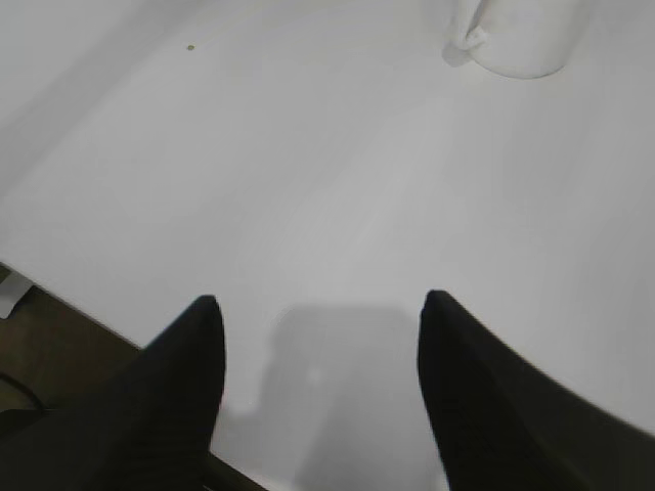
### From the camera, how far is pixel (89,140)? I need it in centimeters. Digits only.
33

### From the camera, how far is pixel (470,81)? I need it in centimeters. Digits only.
37

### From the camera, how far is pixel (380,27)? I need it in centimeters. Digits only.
40

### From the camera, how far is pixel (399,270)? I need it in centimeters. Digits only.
29

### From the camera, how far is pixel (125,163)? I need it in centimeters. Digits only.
32

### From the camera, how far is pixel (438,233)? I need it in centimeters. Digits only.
31

